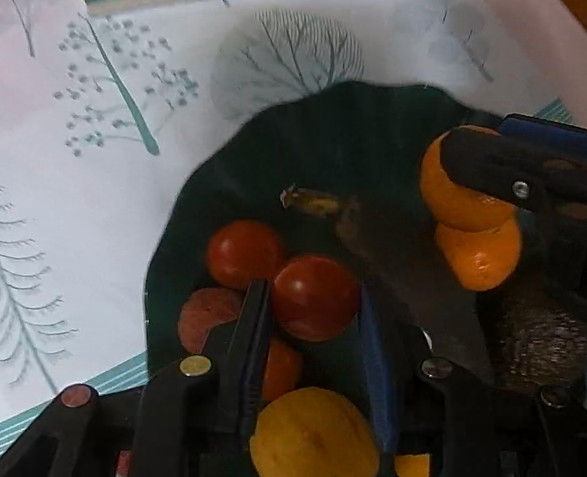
* **viewer distance to the spot at (448, 35) (mm):** 233
* **farther of the spot at (516, 304) and the spot at (321, 35):** spot at (321, 35)
* **the spot at (181, 389) z-depth (mm):** 71
* **larger camera distance the spot at (147, 167) or the spot at (243, 408):** spot at (147, 167)
* **the spot at (405, 168) camera range (mm):** 200
